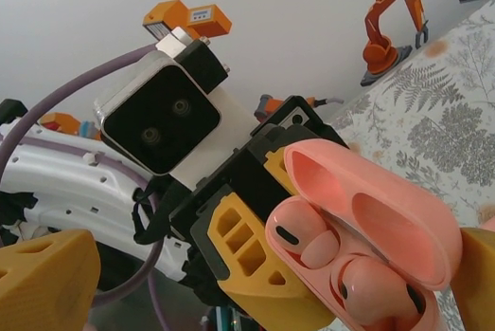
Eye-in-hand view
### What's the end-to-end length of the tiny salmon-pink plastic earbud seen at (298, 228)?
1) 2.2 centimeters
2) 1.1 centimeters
1

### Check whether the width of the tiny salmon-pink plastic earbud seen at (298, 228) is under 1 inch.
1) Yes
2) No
1

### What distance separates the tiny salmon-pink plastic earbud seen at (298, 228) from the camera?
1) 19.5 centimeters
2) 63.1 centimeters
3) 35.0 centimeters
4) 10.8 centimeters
4

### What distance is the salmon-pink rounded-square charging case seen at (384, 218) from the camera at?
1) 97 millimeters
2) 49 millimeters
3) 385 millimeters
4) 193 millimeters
1

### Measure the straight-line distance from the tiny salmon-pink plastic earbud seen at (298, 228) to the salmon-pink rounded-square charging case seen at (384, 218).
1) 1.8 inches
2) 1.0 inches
2

